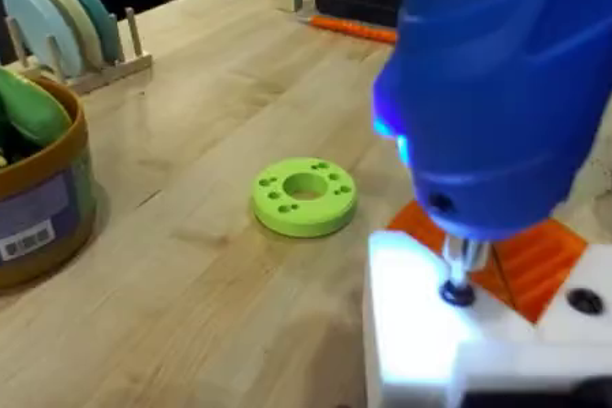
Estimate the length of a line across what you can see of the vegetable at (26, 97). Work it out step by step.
Actual span ≈ 3.0 cm
Opposite edges: (7, 117), (39, 85)
Apparent span = √((39 - 7)² + (117 - 85)²) = 45 px
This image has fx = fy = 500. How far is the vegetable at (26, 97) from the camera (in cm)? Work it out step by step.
Depth = focal length × actual span / apparent span = 500 × 3.0 / 45 = 33.3 cm
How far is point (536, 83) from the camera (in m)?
0.11
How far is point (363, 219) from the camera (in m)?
0.42
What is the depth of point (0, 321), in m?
0.32
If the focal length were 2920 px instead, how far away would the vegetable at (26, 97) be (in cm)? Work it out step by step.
Depth = focal length × actual span / apparent span = 2920 × 3.0 / 45 = 194.7 cm
